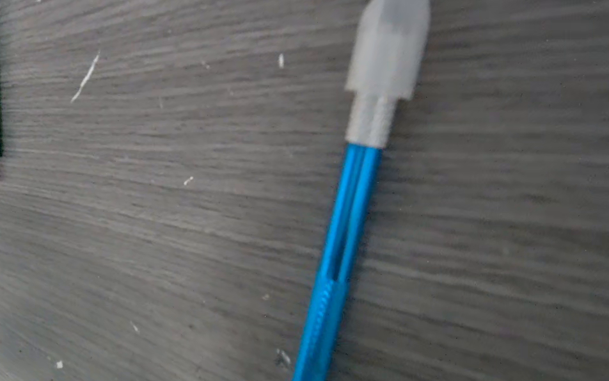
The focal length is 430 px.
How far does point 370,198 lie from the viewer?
0.326 ft

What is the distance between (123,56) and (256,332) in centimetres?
9.3

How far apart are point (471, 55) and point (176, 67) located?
7.7cm

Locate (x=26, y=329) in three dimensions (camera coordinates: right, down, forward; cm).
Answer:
(-13.7, 6.4, 18.6)

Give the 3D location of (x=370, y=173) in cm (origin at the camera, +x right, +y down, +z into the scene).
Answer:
(1.2, -0.3, 9.4)

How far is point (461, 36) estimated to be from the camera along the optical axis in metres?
0.089

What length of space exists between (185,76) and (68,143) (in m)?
0.068

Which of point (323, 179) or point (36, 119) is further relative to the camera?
point (36, 119)

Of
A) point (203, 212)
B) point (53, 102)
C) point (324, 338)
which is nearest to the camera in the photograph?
point (324, 338)

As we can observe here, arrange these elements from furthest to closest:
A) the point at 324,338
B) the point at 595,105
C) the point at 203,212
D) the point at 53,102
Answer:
the point at 53,102 > the point at 203,212 > the point at 324,338 > the point at 595,105

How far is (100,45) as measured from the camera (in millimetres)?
140

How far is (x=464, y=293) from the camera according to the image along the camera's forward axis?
0.092m

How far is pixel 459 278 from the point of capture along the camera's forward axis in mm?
93

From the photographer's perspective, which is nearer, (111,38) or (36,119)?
(111,38)

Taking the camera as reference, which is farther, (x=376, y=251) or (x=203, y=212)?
(x=203, y=212)

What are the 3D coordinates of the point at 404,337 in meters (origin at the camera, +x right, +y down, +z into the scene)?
(0.020, 0.030, 0.099)

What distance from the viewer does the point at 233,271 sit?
0.393ft

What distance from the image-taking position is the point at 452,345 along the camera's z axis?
0.094m

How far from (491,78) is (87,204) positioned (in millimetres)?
135

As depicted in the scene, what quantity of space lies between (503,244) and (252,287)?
60 mm

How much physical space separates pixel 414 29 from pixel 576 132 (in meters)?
0.032

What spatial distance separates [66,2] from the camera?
148 mm

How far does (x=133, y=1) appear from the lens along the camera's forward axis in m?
0.130
